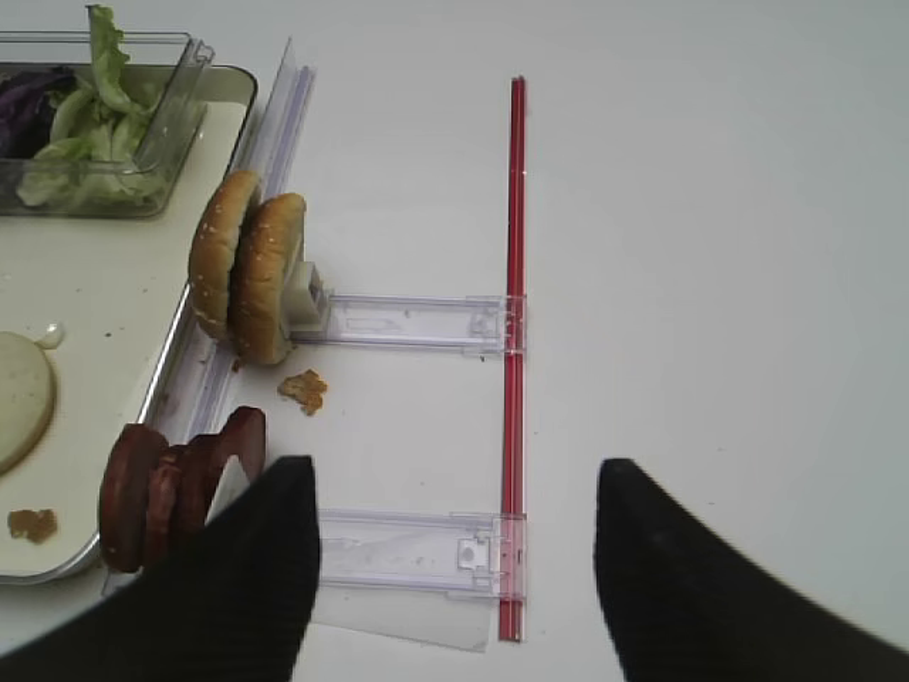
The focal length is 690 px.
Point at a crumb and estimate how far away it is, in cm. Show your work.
Position in the image: (304, 387)
Edges: (289, 376), (323, 403)
Size in pixels = sqrt((323 - 289)^2 + (403 - 376)^2) = 43 px
Actual size: about 2.5 cm
Depth = focal length * actual size / size in pixels = 690 * 2.5 / 43 = 40.1 cm
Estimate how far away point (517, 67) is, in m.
0.539
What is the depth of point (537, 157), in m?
0.482
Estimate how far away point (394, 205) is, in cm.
45.7
